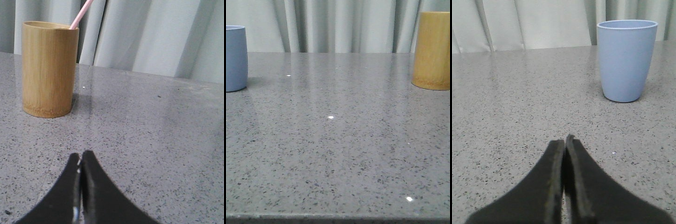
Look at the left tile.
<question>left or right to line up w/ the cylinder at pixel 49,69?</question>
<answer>left</answer>
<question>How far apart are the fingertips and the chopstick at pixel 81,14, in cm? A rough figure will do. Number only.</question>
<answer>28</answer>
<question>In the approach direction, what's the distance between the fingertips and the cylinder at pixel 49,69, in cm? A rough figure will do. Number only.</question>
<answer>21</answer>
